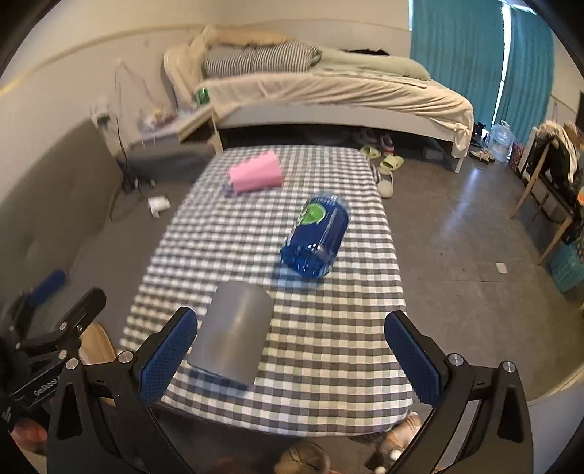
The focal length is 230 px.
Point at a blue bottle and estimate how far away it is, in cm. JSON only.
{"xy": [309, 251], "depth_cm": 25.5}
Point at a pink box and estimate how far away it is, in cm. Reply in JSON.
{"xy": [260, 171], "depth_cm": 40.0}
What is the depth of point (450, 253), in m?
0.901
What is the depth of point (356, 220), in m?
0.364
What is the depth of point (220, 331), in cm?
19.2
